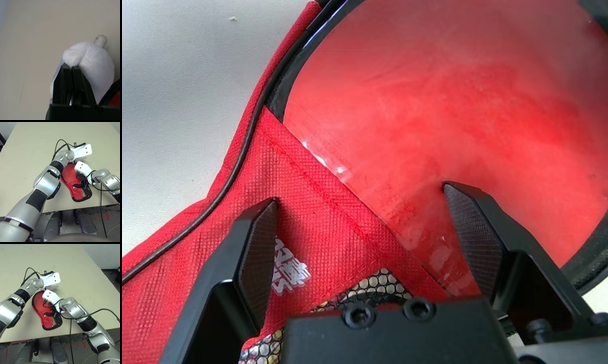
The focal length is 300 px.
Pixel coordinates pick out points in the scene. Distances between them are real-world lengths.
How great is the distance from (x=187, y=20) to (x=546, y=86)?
0.176m

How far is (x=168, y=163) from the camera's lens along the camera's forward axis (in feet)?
0.456

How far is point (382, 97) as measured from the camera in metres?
0.142

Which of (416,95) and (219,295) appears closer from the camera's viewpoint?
(219,295)

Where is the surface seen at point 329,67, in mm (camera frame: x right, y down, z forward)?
(-15, -54, 142)

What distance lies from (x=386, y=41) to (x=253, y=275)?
0.116 m

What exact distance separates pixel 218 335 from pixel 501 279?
3.11 inches

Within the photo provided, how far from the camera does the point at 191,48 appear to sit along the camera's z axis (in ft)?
0.474

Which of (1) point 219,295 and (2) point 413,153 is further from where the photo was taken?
(2) point 413,153

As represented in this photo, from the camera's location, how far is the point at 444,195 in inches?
5.26

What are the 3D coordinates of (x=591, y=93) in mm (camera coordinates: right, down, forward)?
(106, -41, 137)

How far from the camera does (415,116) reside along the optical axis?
139mm

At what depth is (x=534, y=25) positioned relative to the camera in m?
0.136

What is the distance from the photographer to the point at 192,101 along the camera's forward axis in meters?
0.142

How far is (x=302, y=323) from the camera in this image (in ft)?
0.206

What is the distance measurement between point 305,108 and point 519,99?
10.1 centimetres

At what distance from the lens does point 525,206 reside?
13.2 centimetres

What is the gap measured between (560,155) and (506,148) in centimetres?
2.6

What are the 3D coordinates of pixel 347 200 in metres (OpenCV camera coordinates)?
(-0.006, 0.008, 0.134)

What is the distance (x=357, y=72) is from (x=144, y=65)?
103mm

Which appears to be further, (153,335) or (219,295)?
(153,335)
